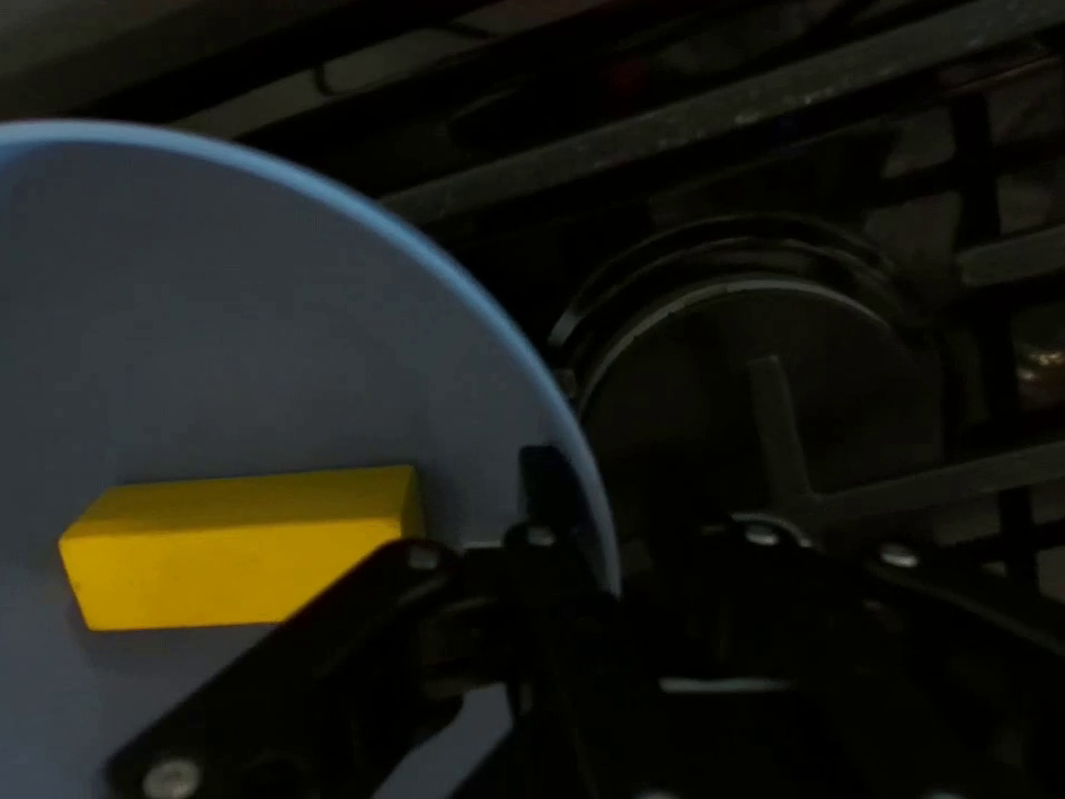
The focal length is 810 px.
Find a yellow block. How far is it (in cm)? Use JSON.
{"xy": [200, 553], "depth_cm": 18.5}
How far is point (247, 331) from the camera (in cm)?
18.7
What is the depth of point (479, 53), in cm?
19.4
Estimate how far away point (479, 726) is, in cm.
18.4
